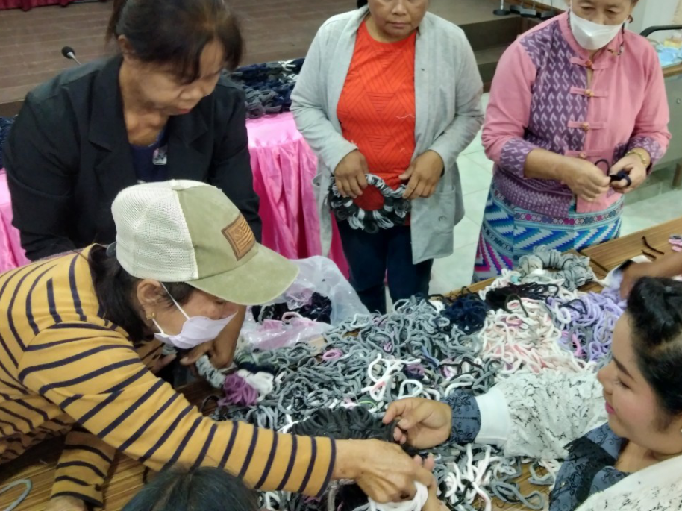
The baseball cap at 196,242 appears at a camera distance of 122.7cm.
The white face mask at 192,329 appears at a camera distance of 128.4cm.
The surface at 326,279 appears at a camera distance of 186.2cm.
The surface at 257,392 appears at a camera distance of 145.8cm.
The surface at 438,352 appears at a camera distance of 154.8cm.
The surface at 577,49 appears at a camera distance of 173.3cm.
